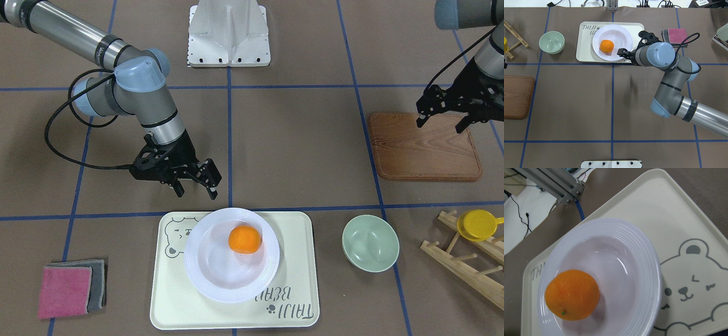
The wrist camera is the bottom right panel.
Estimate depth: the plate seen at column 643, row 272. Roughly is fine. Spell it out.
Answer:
One hundred eighty-two millimetres
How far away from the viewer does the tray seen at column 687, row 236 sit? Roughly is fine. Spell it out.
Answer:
Two hundred twenty-six millimetres
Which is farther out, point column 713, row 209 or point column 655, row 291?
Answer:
Point column 713, row 209
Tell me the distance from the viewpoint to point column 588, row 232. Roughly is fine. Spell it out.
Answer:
Two hundred fifty millimetres
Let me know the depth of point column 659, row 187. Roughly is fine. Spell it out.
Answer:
Two hundred eighty-three millimetres
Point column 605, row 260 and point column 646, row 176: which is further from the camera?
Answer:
Point column 646, row 176
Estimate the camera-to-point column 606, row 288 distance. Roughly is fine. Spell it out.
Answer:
Two hundred thirty-nine millimetres
